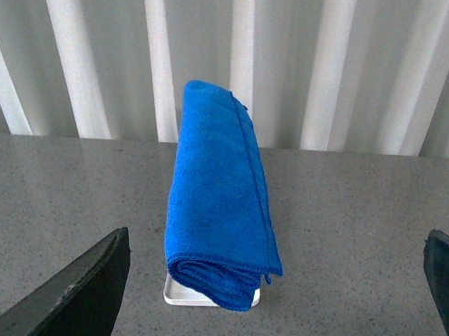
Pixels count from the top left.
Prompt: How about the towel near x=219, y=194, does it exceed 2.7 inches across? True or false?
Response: true

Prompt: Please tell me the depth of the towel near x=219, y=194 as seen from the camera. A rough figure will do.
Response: about 13 inches

